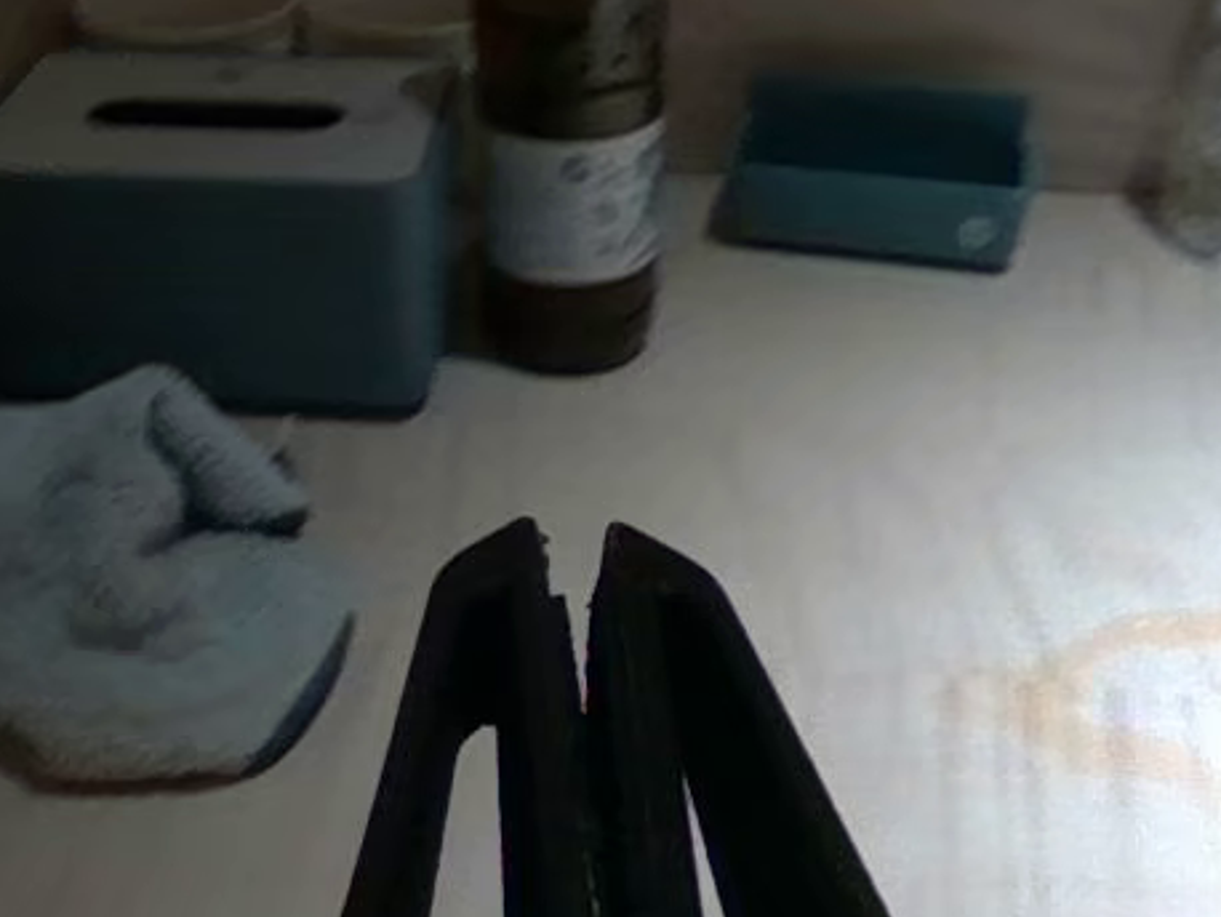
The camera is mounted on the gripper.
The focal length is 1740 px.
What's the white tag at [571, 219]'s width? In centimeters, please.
approximately 5.5 centimetres
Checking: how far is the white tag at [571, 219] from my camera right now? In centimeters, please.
approximately 57.8 centimetres
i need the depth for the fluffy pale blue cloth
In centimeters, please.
approximately 48.8 centimetres
